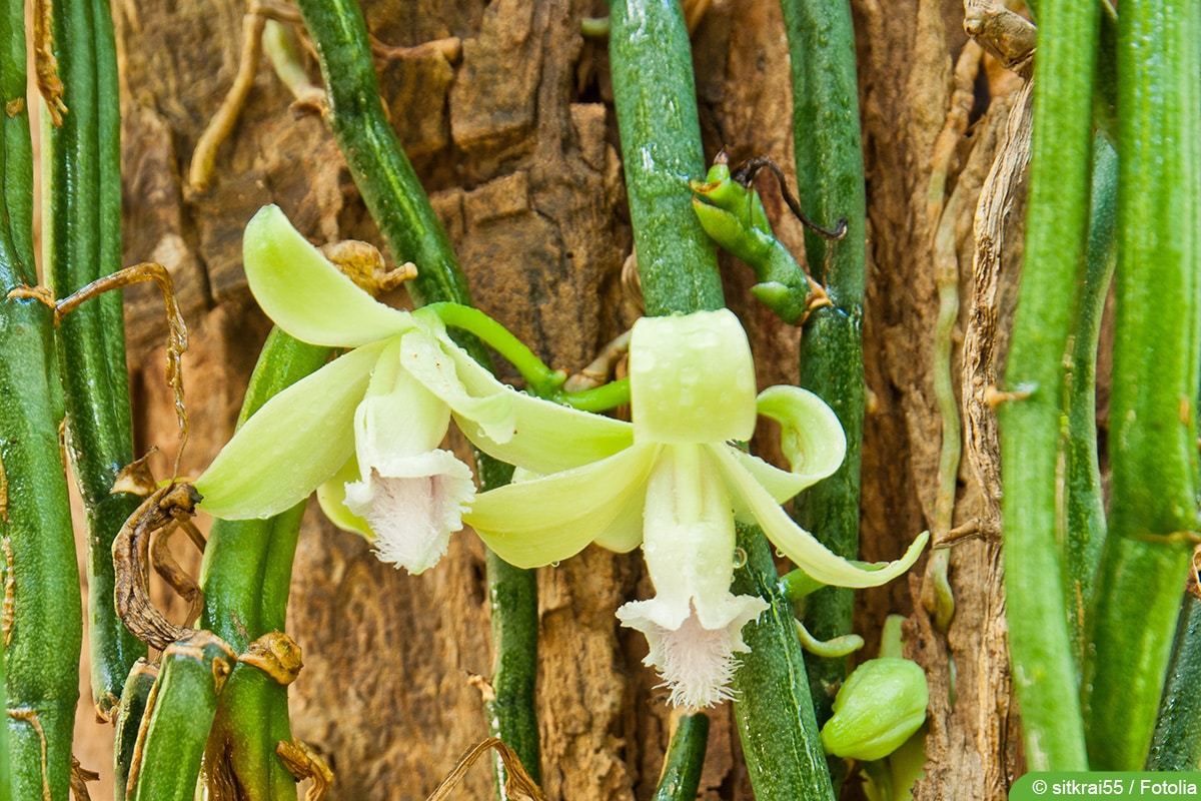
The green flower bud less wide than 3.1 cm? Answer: yes
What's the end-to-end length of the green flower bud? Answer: 1.8 cm
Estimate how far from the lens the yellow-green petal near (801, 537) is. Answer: 20.0 cm
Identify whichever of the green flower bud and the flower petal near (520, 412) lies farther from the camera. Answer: the green flower bud
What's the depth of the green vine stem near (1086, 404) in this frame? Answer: 21.1 cm
